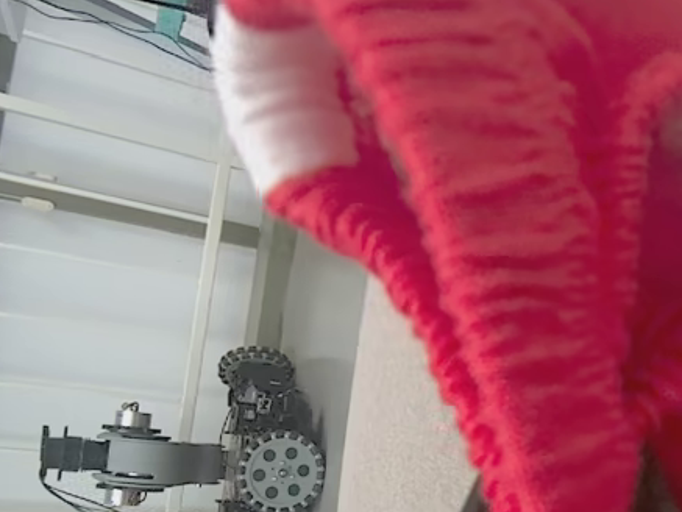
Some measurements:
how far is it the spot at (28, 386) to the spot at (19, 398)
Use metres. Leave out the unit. 0.032
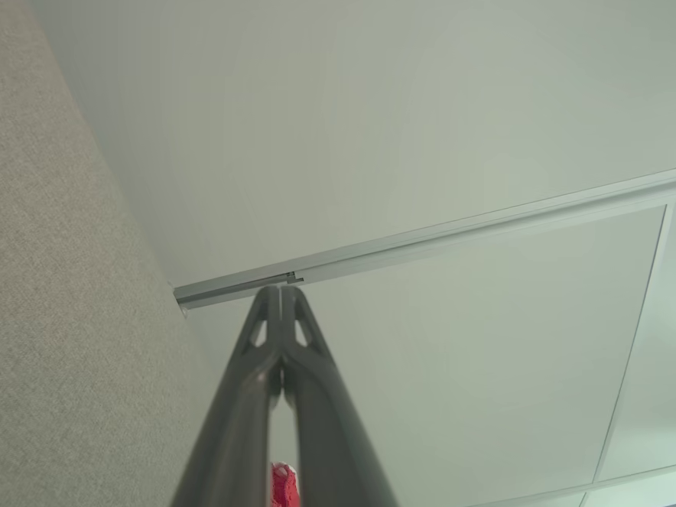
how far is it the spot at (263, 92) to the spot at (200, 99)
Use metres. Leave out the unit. 0.089
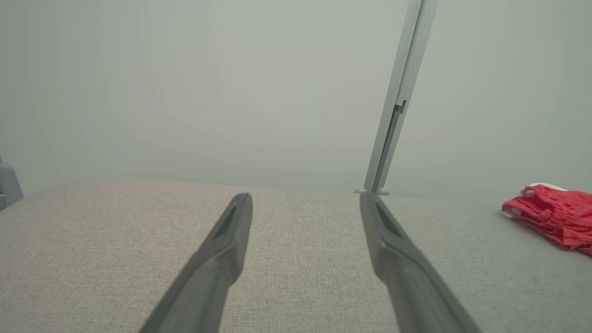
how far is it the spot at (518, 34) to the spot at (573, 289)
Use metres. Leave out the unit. 0.611
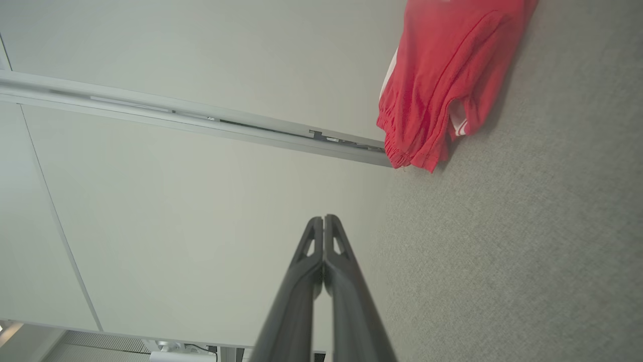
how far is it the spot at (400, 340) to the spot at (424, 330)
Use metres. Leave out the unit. 0.057
